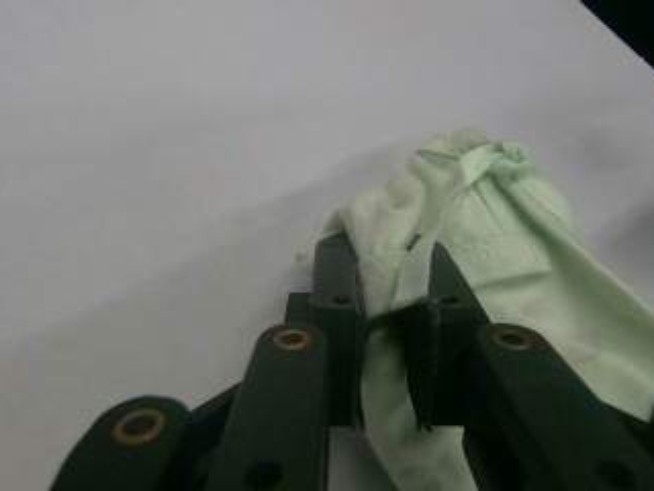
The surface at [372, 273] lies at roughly 3.6 inches from the camera.
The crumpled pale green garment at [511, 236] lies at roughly 3.8 inches from the camera.
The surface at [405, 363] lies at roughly 3.5 inches from the camera.
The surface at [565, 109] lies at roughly 9.4 inches from the camera.
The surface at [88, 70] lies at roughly 5.5 inches from the camera.
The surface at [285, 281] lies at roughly 4.7 inches from the camera.
